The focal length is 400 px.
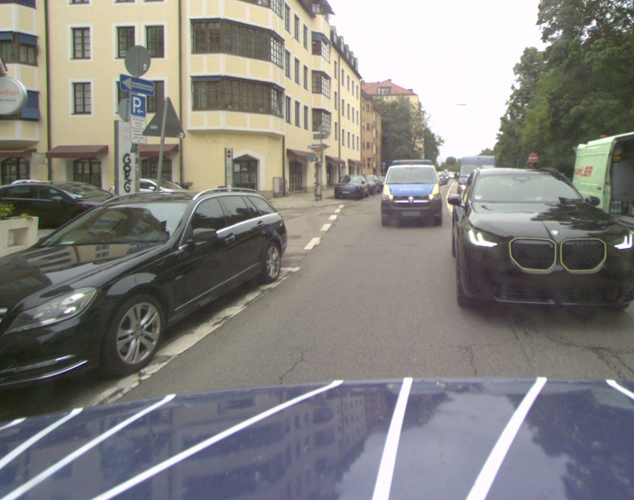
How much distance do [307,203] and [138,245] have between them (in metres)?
17.8

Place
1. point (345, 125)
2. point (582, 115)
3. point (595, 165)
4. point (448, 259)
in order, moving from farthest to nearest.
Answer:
point (345, 125) → point (582, 115) → point (595, 165) → point (448, 259)

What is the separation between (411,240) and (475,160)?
10748mm

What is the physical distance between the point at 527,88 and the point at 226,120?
4903 cm

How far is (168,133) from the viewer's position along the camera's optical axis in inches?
299

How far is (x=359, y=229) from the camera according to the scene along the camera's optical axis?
12467 mm

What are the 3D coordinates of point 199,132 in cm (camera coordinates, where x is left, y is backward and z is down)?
(636, -2351, -666)

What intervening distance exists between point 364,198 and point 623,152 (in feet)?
62.9

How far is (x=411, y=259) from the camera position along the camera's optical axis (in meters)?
7.85

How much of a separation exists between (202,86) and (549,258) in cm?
2332

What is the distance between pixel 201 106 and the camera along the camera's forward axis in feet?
76.2

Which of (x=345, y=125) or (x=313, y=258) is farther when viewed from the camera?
(x=345, y=125)

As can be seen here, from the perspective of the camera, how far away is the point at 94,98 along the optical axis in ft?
82.6

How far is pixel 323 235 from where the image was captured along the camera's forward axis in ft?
38.7

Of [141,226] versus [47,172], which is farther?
[47,172]

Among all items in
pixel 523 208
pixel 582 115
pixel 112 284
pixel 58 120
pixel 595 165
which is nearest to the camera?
pixel 112 284

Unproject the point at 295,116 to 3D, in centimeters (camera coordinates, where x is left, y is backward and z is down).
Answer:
(147, -2847, -960)

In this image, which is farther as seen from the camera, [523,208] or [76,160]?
[76,160]

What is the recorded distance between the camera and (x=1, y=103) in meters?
9.35

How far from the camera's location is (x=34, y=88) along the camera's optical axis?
85.2 feet

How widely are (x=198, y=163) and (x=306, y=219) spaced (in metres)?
11.2

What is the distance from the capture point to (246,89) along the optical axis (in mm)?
23364

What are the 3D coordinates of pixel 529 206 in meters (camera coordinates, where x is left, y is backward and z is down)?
(-3.41, -5.78, -0.64)
